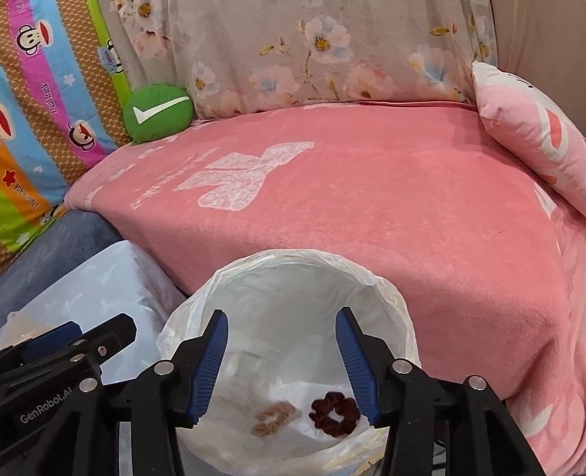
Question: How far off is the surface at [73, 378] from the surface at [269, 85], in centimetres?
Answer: Best guess: 102.4 cm.

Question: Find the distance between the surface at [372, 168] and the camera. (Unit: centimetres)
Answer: It's roughly 41.7 cm from the lens.

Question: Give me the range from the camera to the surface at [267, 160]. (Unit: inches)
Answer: About 20.4 in.

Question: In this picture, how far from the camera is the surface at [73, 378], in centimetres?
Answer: About 6.3 cm.

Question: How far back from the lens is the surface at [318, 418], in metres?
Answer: 0.343 m from the camera.

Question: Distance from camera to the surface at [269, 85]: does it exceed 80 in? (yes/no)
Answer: no

